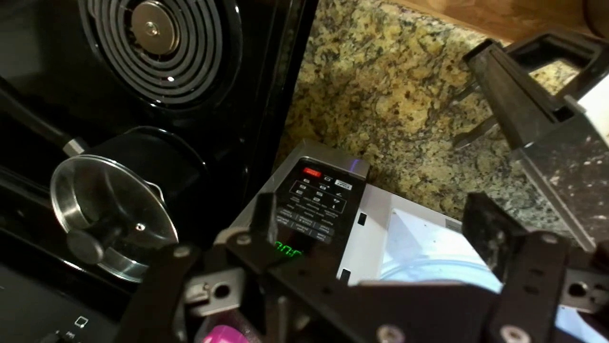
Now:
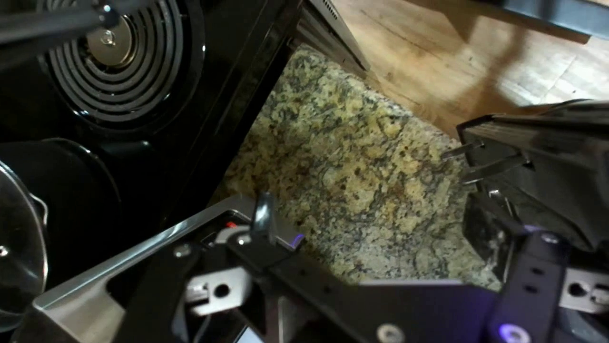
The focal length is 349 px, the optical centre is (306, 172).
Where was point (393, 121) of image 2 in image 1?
[434, 38]
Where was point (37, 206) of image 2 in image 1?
[152, 189]
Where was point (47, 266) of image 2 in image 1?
[175, 231]
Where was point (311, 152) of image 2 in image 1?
[359, 86]
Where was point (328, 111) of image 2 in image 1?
[368, 43]
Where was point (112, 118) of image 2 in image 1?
[178, 101]
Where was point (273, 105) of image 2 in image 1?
[313, 51]
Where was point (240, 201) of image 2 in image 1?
[305, 147]
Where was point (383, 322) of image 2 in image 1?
on the gripper
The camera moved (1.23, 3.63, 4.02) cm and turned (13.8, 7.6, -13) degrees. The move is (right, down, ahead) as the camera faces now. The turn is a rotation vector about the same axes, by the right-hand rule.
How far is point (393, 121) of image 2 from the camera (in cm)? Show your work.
Same point in image 1: (434, 38)
Lens distortion: small
Without the rotation = (434, 38) rotated by (-13.8, -7.6, 13) degrees = (394, 154)
Shift in y = 154 − 121 = 33 px
Pixels from centre = 154 − 172 = -18 px
Depth = (focal length × move down − pixels from centre × move ahead) ÷ shift = (349 × 3.63 − (-18) × 4.02) ÷ 33 = (1266.87 − (-72.36)) ÷ 33 = 1339.23 ÷ 33 = 40.6 cm
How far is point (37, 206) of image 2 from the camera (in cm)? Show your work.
Same point in image 1: (152, 189)
Lens distortion: small
Without the rotation = (152, 189) rotated by (-13.8, -7.6, 13) degrees = (77, 234)
Shift in x = 77 − 37 = 40 px
Pixels from centre = 77 − 306 = -229 px
Depth = (focal length × move right − pixels from centre × move ahead) ÷ shift = (349 × 1.23 − (-229) × 4.02) ÷ 40 = (429.27 − (-920.58)) ÷ 40 = 1349.85 ÷ 40 = 33.7 cm
